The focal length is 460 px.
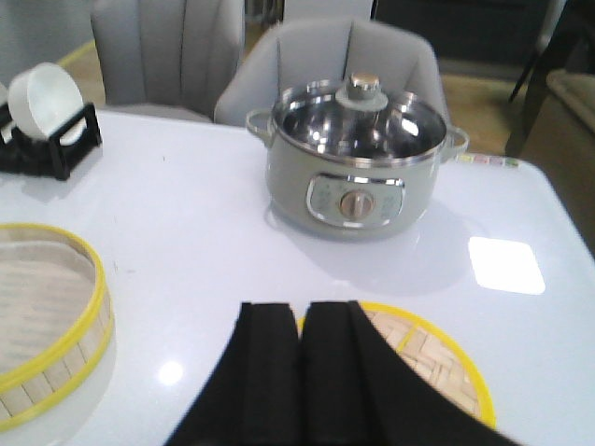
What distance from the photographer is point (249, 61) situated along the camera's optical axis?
94.5 centimetres

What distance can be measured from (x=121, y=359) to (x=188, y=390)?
0.256 ft

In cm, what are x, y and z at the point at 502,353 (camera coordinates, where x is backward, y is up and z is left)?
(-52.0, -14.4, -22.7)

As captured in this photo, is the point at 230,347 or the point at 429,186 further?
the point at 429,186

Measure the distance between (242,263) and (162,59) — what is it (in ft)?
3.711

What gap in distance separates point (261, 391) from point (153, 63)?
1.586 meters

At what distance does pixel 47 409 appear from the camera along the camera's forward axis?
16.63 inches

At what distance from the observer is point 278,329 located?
0.101 m

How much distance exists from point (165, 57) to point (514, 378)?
4.506 ft

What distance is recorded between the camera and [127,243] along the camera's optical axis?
0.602 m

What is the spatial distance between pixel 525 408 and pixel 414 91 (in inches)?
24.76

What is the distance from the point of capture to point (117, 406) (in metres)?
0.435

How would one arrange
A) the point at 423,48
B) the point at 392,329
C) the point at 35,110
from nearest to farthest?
the point at 392,329, the point at 35,110, the point at 423,48

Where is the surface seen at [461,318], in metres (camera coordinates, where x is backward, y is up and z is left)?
(-0.553, -0.113, -0.195)

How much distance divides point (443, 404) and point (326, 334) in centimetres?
3.0

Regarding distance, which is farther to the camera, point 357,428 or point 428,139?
point 428,139

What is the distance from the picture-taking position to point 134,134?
0.814 m

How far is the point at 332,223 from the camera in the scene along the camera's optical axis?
23.07 inches

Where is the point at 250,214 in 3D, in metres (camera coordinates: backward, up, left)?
(-0.668, 0.013, 0.068)

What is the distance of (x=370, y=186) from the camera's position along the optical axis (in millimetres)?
549

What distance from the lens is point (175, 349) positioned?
1.596 feet

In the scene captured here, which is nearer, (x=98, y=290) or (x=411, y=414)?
(x=411, y=414)

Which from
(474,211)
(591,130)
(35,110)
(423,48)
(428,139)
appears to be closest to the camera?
(428,139)
